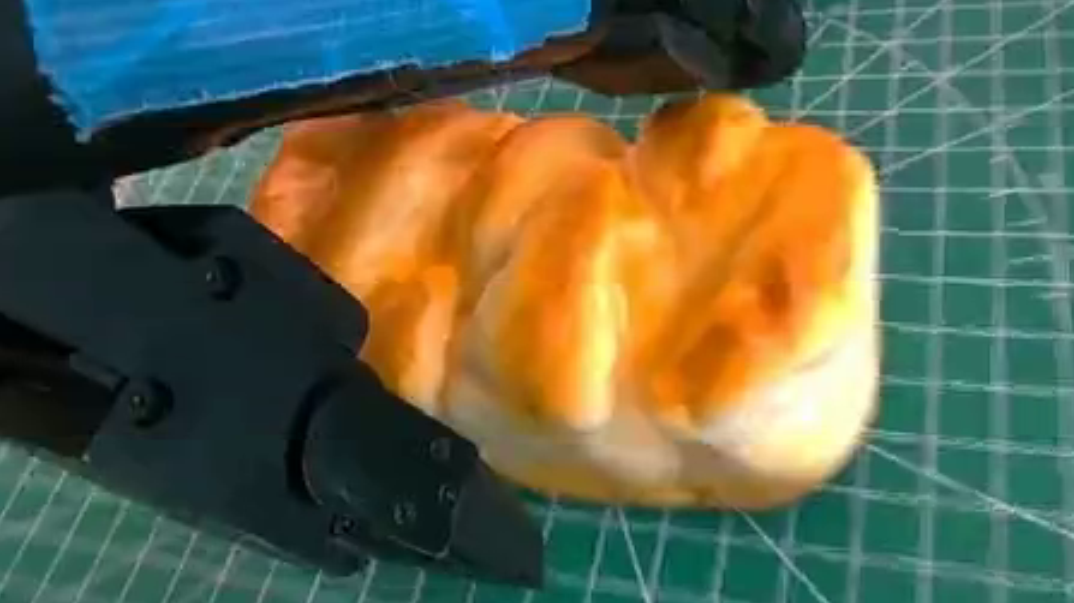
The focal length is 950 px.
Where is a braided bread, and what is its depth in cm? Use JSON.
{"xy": [604, 289], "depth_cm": 12.9}
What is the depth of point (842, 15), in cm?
20.4
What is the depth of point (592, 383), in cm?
12.6
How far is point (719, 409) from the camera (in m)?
0.120
